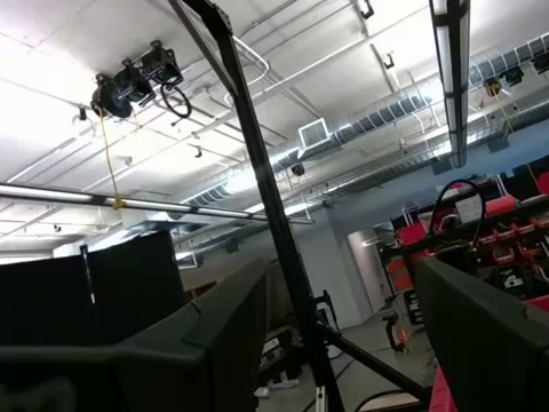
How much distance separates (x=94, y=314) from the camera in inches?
81.59

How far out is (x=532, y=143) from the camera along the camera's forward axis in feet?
13.20

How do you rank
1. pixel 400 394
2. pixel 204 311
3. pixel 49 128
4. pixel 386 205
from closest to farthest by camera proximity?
pixel 204 311 < pixel 400 394 < pixel 49 128 < pixel 386 205

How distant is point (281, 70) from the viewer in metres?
2.93

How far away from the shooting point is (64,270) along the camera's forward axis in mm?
2080

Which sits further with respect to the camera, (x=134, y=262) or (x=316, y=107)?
(x=316, y=107)

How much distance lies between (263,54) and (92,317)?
2.04 meters

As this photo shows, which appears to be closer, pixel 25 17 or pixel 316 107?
pixel 25 17

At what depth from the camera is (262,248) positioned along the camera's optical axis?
520.2 centimetres

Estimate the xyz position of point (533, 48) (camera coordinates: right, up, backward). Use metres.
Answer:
(2.279, 1.388, -3.044)

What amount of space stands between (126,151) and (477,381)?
362.5cm

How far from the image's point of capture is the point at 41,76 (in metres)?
2.36

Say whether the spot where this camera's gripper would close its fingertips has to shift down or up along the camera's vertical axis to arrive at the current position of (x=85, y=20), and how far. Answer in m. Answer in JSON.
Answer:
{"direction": "up", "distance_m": 1.009}

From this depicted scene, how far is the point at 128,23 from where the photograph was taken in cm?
213.1

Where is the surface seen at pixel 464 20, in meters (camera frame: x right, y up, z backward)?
(1.043, 1.020, -1.930)

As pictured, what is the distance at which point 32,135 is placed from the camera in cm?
287.2

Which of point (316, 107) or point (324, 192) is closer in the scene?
point (316, 107)

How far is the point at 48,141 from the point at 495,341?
11.368 ft

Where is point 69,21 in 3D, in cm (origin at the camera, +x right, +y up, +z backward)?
(-107.8, 97.6, -204.0)

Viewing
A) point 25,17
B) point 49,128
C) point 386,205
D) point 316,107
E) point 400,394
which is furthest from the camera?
point 386,205

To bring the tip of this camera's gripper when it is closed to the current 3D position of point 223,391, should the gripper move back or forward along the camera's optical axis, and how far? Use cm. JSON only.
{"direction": "back", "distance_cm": 4.1}

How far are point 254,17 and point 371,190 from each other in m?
3.13

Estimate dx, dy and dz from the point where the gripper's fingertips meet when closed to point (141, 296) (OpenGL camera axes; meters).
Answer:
(-0.739, -0.476, -1.967)

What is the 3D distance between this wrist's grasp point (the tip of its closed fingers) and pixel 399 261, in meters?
2.58

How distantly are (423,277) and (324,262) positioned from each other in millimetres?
5027

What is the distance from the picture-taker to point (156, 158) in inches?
142.18

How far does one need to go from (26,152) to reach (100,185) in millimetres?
877
